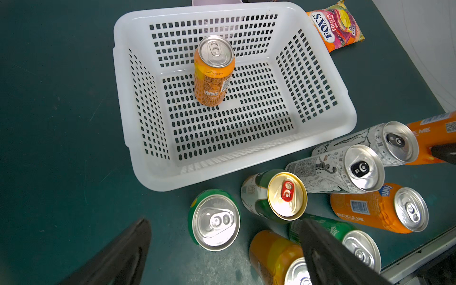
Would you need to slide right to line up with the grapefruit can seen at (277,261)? Yes.
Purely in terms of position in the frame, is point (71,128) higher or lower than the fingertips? Higher.
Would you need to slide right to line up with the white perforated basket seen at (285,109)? Yes.
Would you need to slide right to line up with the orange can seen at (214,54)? No.
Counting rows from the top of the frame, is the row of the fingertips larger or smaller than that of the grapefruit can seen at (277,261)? Smaller.
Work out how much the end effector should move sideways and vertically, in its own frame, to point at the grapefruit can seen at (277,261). Right 6.3 cm, then down 12.4 cm.
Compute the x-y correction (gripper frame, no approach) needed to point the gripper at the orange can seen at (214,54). Left 1.6 cm, then up 8.5 cm.
